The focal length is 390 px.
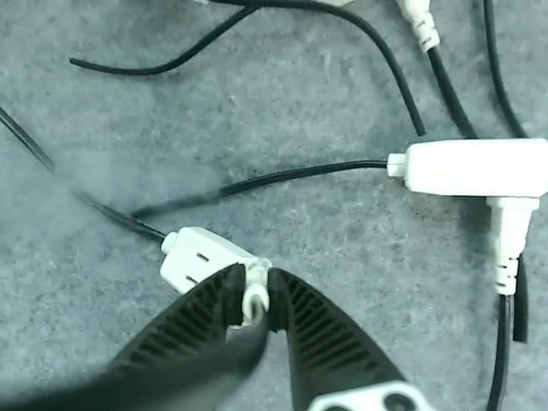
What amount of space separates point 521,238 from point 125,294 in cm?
18.5

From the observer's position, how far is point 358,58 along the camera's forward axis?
0.592 feet

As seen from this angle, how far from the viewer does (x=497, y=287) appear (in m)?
0.151

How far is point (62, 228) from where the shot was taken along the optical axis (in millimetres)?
211

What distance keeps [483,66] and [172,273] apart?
16.7 cm

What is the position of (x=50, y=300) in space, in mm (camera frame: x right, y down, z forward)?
(-128, 52, 212)

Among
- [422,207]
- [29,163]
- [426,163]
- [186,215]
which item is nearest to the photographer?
[426,163]

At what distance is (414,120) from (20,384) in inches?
9.89

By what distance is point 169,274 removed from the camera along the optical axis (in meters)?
0.180

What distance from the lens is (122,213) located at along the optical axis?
20.4 cm

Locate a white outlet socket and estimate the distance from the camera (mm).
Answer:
(199, 259), 176 mm

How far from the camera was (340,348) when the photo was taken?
0.092 m

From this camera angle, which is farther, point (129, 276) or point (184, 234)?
point (129, 276)

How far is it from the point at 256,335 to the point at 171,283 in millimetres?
82

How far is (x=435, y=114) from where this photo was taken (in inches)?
6.80

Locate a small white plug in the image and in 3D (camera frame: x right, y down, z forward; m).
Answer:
(253, 296), at (-0.010, 0.028, 0.120)

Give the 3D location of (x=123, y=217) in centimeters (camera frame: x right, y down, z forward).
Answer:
(-8.4, 0.6, 20.3)

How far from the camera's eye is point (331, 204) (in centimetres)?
18.1

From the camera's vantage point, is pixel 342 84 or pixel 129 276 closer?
pixel 342 84
